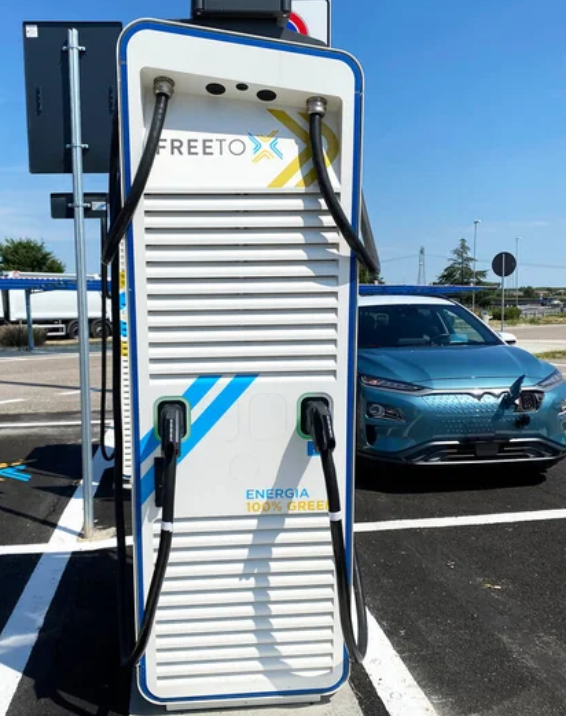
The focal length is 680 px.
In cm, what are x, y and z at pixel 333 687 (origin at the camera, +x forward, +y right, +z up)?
(270, 20, -129)

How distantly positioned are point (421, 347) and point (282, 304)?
4.14 metres

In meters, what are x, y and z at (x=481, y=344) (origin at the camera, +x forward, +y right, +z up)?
(6.59, 1.91, 0.13)

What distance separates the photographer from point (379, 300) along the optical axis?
24.0 ft

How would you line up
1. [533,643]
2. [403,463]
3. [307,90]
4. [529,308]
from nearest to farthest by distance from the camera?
[307,90] → [533,643] → [403,463] → [529,308]

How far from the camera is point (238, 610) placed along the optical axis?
8.60ft

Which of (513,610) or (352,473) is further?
(513,610)

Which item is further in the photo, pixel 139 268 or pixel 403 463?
pixel 403 463

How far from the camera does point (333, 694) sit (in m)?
2.84

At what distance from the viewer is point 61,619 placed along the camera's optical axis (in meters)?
3.50

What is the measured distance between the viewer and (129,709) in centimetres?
273

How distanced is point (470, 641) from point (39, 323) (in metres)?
30.4

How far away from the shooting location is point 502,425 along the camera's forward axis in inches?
213

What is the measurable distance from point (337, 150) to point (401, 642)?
2.30m

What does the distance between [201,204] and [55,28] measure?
110 inches

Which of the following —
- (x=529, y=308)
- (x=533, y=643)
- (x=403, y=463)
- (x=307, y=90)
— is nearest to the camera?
(x=307, y=90)

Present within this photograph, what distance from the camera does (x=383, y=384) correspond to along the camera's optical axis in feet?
18.4

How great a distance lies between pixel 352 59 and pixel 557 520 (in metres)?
3.87

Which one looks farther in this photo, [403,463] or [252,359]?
[403,463]

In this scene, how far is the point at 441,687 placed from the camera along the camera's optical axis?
2920 millimetres

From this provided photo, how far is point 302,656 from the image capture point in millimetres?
2669

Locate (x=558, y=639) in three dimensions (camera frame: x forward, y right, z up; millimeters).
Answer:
(3331, 1323, -1352)

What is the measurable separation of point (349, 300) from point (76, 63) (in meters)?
2.92
